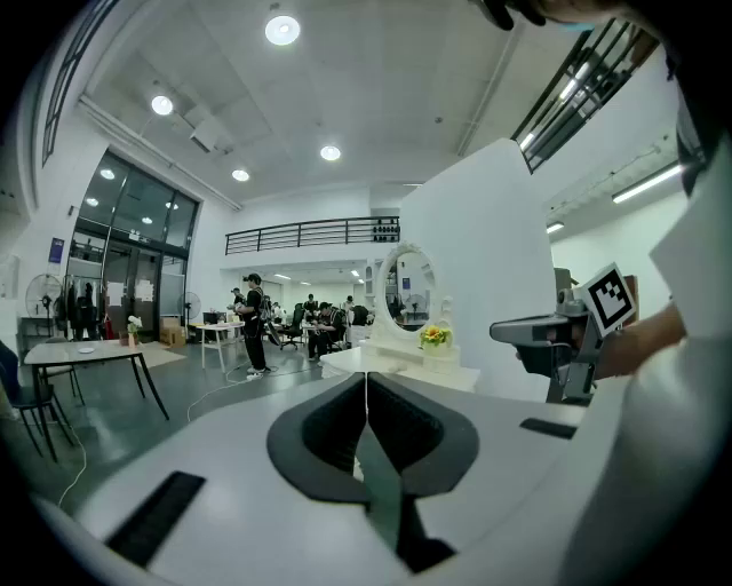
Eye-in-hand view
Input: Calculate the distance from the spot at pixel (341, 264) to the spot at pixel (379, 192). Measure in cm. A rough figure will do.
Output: It's about 266 cm.
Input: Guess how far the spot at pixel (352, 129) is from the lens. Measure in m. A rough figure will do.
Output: Maybe 3.41 m.
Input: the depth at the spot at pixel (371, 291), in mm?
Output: Approximately 3210 mm.
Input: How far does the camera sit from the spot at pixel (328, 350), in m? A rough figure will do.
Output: Looks like 3.34 m.
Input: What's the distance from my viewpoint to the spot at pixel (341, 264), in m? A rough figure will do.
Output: Close to 5.15 m.
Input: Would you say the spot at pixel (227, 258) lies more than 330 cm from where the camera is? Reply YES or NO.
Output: YES
